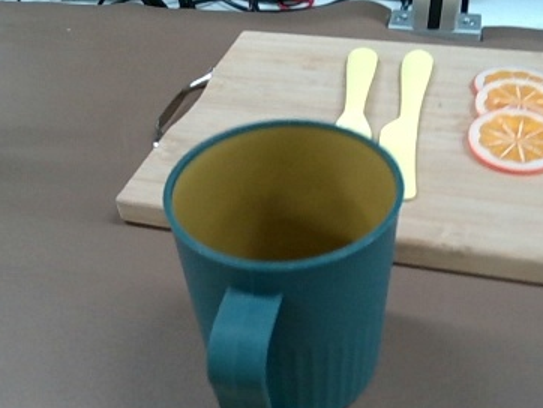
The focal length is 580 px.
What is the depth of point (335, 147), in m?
0.227
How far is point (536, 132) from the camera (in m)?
0.349
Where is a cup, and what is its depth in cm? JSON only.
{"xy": [282, 207], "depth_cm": 25.0}
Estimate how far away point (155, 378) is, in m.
0.259
